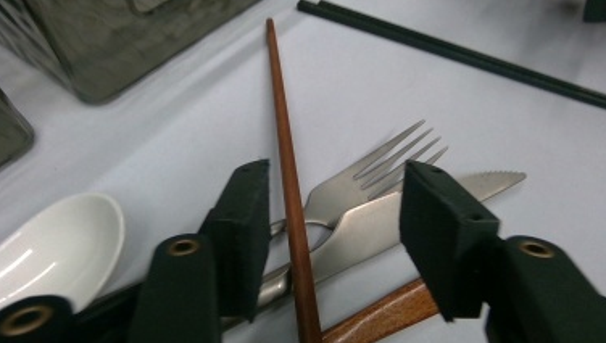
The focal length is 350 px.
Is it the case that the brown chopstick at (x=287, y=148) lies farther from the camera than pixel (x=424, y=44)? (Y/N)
N
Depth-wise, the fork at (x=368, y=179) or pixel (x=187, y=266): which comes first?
pixel (x=187, y=266)
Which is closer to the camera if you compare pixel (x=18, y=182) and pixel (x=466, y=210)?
pixel (x=466, y=210)
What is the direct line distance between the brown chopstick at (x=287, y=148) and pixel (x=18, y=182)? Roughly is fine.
about 11 cm
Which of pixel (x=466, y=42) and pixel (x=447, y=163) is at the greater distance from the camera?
pixel (x=466, y=42)
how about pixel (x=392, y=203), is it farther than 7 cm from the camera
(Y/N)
Y
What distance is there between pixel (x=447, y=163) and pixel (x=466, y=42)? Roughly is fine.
about 11 cm
